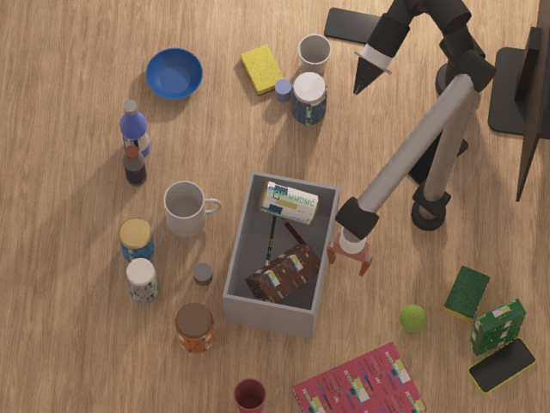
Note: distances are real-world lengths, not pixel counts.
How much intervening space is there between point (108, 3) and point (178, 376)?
94.5cm

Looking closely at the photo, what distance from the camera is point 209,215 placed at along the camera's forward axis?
429.9 centimetres

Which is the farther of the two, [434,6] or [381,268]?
[381,268]

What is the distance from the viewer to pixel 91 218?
429.7cm

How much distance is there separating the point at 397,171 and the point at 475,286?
0.593m

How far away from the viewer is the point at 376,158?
4351 mm

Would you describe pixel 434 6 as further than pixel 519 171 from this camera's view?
No

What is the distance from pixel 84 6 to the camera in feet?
14.763

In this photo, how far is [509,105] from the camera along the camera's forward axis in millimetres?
4390

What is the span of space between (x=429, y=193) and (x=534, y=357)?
0.432m

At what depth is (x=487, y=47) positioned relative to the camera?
445.7cm

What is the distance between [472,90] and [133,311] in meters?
0.980

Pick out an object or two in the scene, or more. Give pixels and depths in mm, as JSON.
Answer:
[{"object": "box", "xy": [284, 274], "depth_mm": 4092}, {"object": "bowl", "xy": [174, 73], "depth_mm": 4429}]

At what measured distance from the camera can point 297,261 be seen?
13.460ft

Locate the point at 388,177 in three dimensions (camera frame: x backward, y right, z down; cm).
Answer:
(-369.2, 22.3, -5.6)

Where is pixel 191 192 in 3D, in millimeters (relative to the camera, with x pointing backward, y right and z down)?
(-4257, -189, -32)

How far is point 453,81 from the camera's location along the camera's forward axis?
371.5cm
